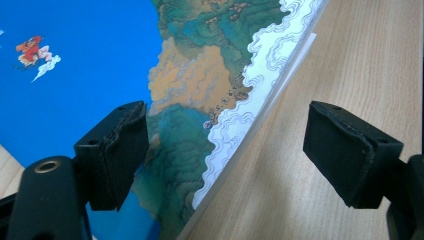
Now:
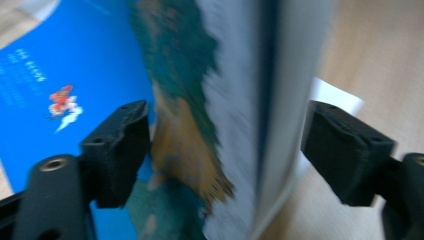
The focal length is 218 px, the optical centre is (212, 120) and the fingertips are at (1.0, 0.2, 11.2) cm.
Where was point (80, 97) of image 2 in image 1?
[54, 46]
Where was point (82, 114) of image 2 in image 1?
[60, 62]
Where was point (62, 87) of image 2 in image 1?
[29, 38]
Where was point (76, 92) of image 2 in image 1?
[48, 41]
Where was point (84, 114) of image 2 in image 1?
[63, 62]
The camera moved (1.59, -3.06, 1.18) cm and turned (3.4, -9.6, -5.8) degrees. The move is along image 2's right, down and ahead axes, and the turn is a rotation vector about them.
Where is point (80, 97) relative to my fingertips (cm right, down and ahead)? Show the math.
Match in image 1: (54, 46)
Lens distortion: small
With the camera's turn undone = (54, 46) rotated by (-3.4, 9.6, 5.8) degrees = (113, 54)
Disparity in y = 54 − 97 = -43 px
Pixels from centre = 54 − 120 = -66 px
Depth = (focal length × move down − pixels from centre × move ahead) / disparity = (218 × (-3.06) − (-66) × 1.18) / (-43) = (-667.08 − (-77.88)) / (-43) = -589.2 / (-43) = 13.7 cm
Right of the camera = (x − centre x) × depth / focal length = (80 − 212) × 13.7 / 218 = -8.3 cm
Down from the camera = (y − centre y) × depth / focal length = (97 − 120) × 13.7 / 218 = -1.4 cm
Offset = (right, down, depth) − fingertips = (-8.3, -1.4, 13.7) − (1.0, 0.2, 11.2) = (-9.3, -1.6, 2.5) cm
Between the fingers? no
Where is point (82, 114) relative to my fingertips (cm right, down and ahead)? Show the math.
Match in image 1: (60, 62)
Lens distortion: small
With the camera's turn undone = (60, 62) rotated by (-3.4, 9.6, 5.8) degrees = (116, 69)
Disparity in y = 69 − 114 = -45 px
Pixels from centre = 69 − 120 = -51 px
Depth = (focal length × move down − pixels from centre × move ahead) / disparity = (218 × (-3.06) − (-51) × 1.18) / (-45) = (-667.08 − (-60.18)) / (-45) = -606.9 / (-45) = 13.5 cm
Right of the camera = (x − centre x) × depth / focal length = (82 − 212) × 13.5 / 218 = -8.1 cm
Down from the camera = (y − centre y) × depth / focal length = (114 − 120) × 13.5 / 218 = -0.4 cm
Offset = (right, down, depth) − fingertips = (-8.1, -0.4, 13.5) − (1.0, 0.2, 11.2) = (-9.1, -0.6, 2.3) cm
Between the fingers? no
